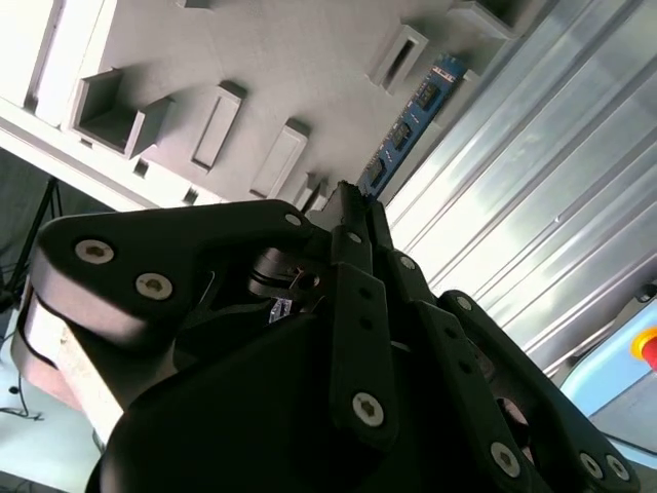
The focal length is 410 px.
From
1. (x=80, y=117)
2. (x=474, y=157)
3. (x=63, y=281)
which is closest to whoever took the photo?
(x=63, y=281)

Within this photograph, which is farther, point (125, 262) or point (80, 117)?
point (80, 117)

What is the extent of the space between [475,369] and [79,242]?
84 millimetres

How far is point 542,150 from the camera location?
0.914 ft

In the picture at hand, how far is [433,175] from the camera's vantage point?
29.0 centimetres

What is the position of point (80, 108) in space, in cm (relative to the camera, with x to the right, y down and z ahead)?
(-14.0, -7.7, 22.9)

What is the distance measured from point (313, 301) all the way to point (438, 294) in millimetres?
257

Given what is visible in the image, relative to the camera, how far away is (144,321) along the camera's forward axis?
6.8 centimetres

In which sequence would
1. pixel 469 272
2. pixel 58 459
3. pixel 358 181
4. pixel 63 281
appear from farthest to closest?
pixel 58 459
pixel 469 272
pixel 358 181
pixel 63 281

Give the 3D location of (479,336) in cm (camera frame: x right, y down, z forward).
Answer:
(4.3, 2.6, 11.4)

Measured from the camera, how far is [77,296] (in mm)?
68

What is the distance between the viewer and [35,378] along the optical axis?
0.084 metres

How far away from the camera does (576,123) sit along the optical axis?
0.883 feet

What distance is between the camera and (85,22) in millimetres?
247

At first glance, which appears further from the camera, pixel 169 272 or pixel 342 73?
pixel 342 73

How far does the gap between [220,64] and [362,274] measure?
203 millimetres

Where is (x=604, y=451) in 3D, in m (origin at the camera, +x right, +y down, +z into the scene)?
(0.061, 0.046, 0.089)

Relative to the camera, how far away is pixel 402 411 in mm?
79

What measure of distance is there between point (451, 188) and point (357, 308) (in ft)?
0.745

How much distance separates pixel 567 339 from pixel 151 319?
0.389 metres

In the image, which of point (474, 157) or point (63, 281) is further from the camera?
point (474, 157)

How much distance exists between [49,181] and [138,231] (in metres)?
1.218

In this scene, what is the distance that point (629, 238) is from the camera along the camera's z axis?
311 mm
